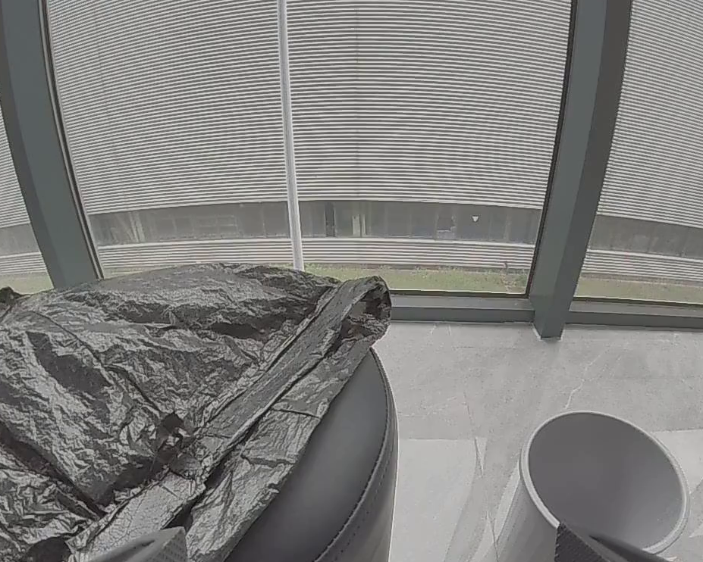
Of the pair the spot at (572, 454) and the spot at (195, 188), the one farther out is the spot at (195, 188).
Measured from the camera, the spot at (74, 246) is 109.6 cm away.
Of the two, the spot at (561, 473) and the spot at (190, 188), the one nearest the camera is the spot at (561, 473).
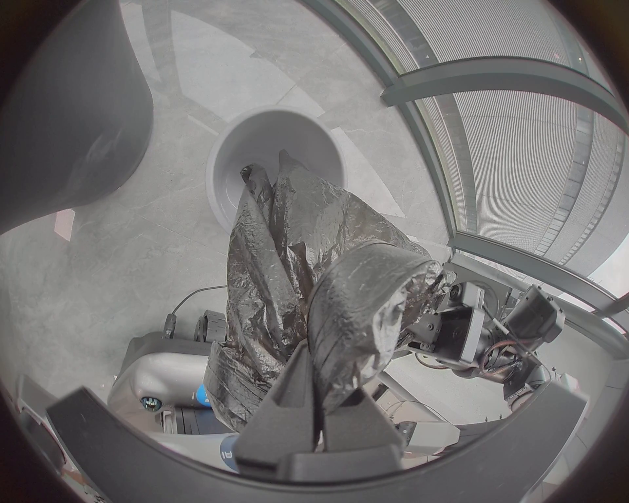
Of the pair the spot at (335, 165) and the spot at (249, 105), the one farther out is the spot at (249, 105).
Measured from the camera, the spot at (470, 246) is 120.5 cm away.
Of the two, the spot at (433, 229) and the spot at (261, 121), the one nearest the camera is the spot at (261, 121).
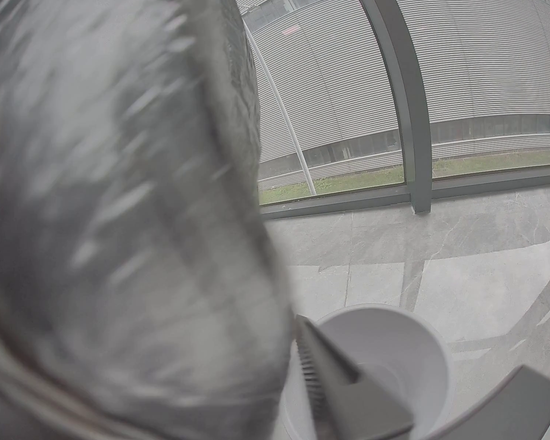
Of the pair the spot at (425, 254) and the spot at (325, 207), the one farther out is the spot at (325, 207).
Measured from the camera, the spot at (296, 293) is 62.7 cm away.
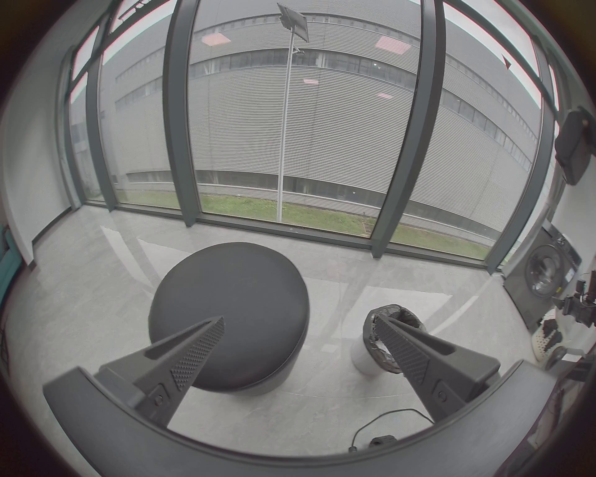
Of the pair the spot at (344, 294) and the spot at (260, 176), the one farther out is the spot at (260, 176).
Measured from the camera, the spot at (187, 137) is 86.4 cm away.
